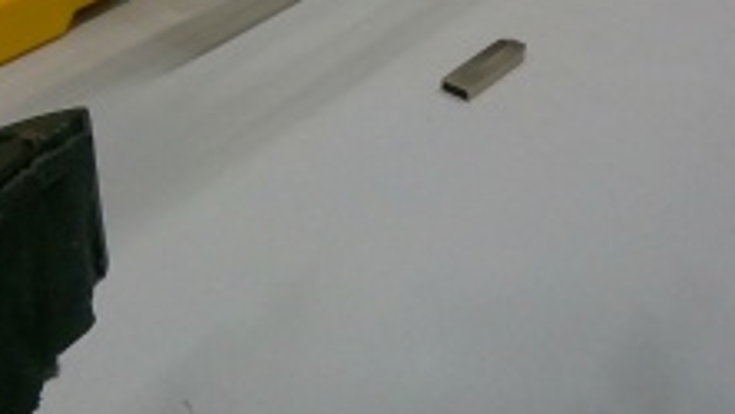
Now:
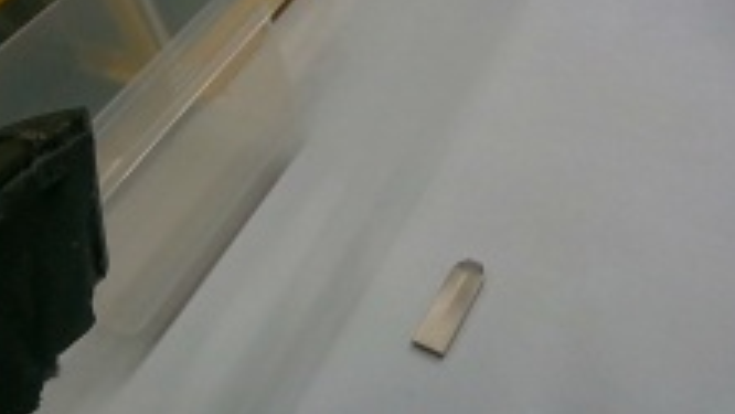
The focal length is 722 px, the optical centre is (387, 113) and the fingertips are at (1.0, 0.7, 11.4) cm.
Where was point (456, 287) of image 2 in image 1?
[495, 55]
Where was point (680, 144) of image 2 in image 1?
out of view
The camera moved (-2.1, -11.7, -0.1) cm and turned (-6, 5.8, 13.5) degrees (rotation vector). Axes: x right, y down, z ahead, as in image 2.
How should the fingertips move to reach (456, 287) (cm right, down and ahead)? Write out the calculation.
Match in image 1: (495, 55)
Lens distortion: small
Corrected for the turn = (495, 55) rotated by (6, -5.8, -13.5) degrees = (397, -36)
Shift in y = -36 - 287 = -323 px
Pixels from centre = -36 - 113 = -149 px
Depth = (focal length × move down - pixels from centre × move ahead) / shift = (722 × (-11.7) - (-149) × (-0.1)) / (-323) = (-8447.4 - 14.9) / (-323) = -8462.3 / (-323) = 26.2 cm
Right of the camera = (x - centre x) × depth / focal length = (456 - 387) × 26.2 / 722 = 2.5 cm
Down from the camera = (y - centre y) × depth / focal length = (287 - 113) × 26.2 / 722 = 6.3 cm
From the fingertips = (right, down, depth) - fingertips = (2.5, 6.3, 26.2) - (1.0, 0.7, 11.4) = (1.5, 5.6, 14.8) cm
Is that point where the fingertips would close? no
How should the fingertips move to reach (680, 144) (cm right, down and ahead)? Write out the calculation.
Match in image 1: out of view, so can't triangulate
Depth by eye ≈ 29.5 cm
Right of the camera = (x - centre x) × depth / focal length = (680 - 387) × 29.5 / 722 = 12.0 cm
Down from the camera = (y - centre y) × depth / focal length = (144 - 113) × 29.5 / 722 = 1.3 cm
From the fingertips = (right, down, depth) - fingertips = (12.0, 1.3, 29.5) - (1.0, 0.7, 11.4) = (11.0, 0.6, 18.1) cm
Is that point where the fingertips would close? no
